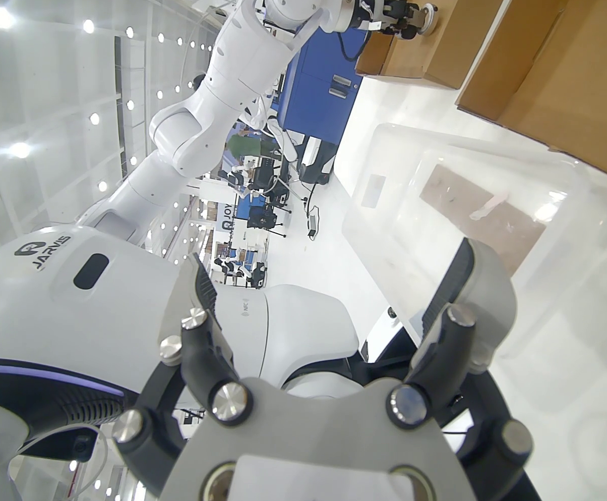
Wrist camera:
Looking at this photo, is the small paper label @ 371,190 farther from the camera than point 97,348? Answer: yes
Any idea how far point 329,328 is from point 137,138 in meters? Round it. Answer: 6.0 meters
How far is it from the small paper label @ 371,190 over to point 301,120 in meters? Round it. Answer: 1.1 meters
Can you measure point 73,115 to point 58,168 in meters? Round it. Answer: 0.8 meters
From where this photo was taken, how far away is point 58,168 in meters? Round it. Answer: 3.3 meters
I'd like the distance from the camera to point 137,138. Report lengths in meters. Round it. Answer: 4.8 meters
